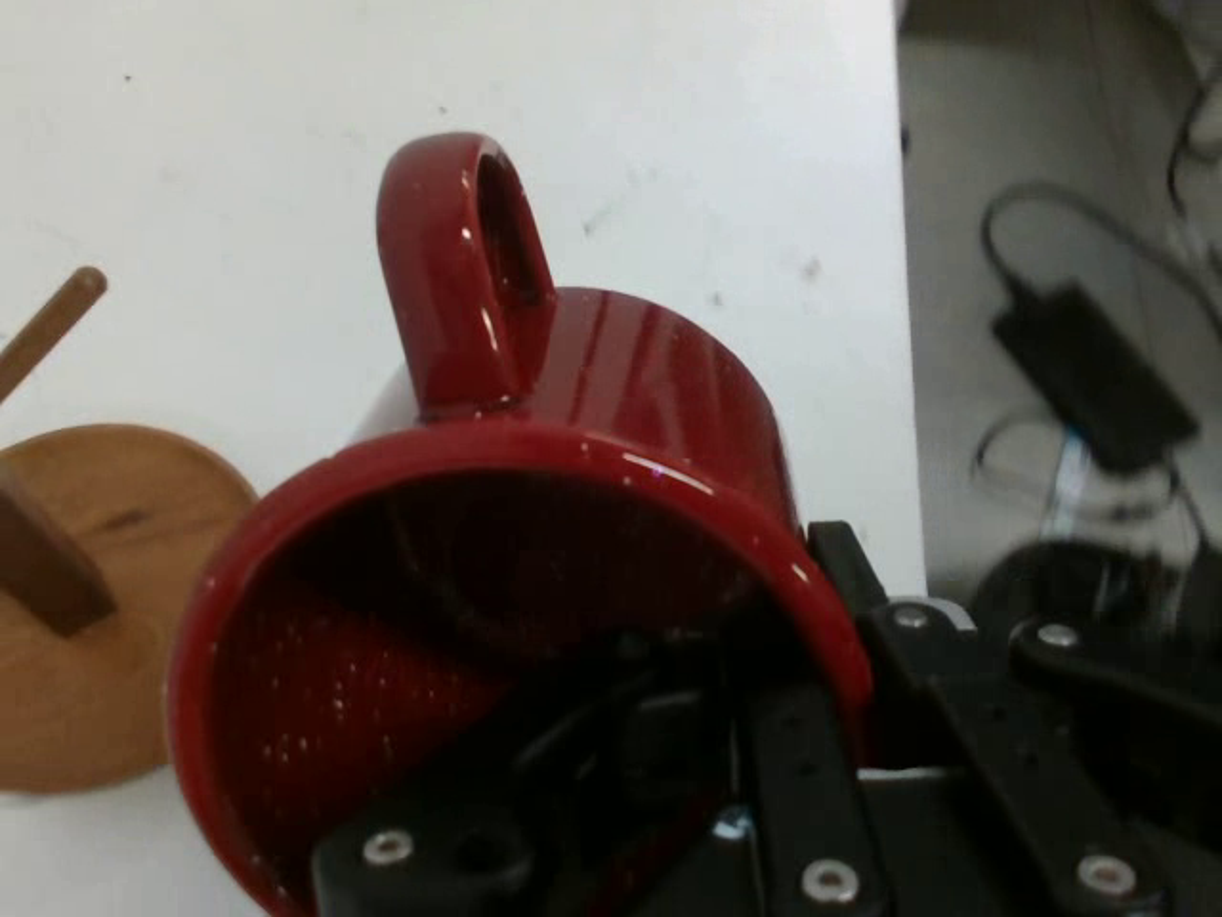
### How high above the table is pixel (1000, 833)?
around 0.329 metres

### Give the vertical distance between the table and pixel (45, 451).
around 0.017 metres

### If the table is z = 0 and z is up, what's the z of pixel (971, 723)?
around 0.320 metres

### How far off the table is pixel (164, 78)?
around 0.000 metres

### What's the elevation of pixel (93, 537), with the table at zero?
around 0.016 metres

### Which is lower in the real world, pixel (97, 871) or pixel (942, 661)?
pixel (97, 871)

